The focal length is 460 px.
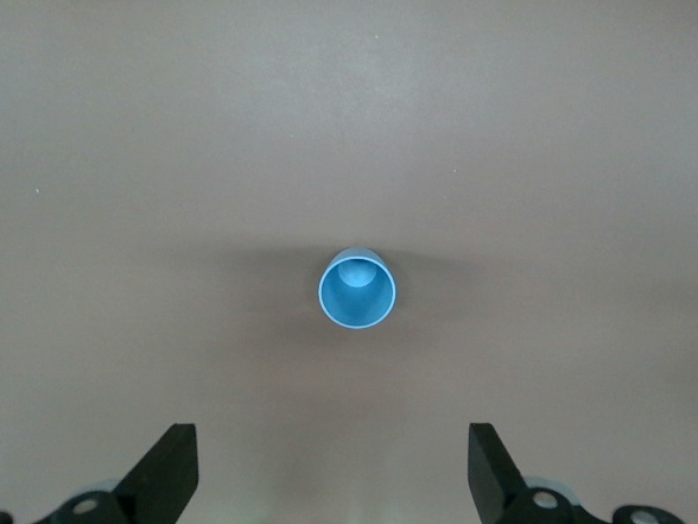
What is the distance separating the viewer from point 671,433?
2.082 ft

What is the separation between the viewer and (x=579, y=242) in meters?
0.563

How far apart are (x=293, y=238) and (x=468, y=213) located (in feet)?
0.704

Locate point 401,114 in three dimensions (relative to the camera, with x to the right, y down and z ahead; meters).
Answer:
(0.061, -0.169, 0.524)

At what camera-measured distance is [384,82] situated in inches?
20.27

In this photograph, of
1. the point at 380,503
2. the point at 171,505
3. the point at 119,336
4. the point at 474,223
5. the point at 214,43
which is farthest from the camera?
the point at 380,503

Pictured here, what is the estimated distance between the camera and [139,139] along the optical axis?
1.758ft

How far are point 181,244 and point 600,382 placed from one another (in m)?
0.581

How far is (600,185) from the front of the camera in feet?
1.781

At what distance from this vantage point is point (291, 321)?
0.596m

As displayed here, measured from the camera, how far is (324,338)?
1.976 ft

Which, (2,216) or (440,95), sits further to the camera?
(2,216)

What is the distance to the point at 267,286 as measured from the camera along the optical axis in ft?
1.915

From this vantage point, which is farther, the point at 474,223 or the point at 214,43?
the point at 474,223

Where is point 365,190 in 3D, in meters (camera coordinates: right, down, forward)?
(0.019, -0.085, 0.549)

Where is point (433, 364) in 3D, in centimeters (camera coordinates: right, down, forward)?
(11.3, 13.6, 61.0)

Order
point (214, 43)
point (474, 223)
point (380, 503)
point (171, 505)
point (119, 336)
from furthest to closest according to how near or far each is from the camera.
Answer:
point (380, 503) → point (119, 336) → point (474, 223) → point (214, 43) → point (171, 505)

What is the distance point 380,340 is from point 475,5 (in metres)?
0.409

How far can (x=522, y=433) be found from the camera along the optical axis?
2.090 feet

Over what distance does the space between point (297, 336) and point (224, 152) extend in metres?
0.246

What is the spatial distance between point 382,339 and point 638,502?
467mm

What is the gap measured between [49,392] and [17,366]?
0.052 metres

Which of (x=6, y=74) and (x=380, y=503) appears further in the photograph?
(x=380, y=503)
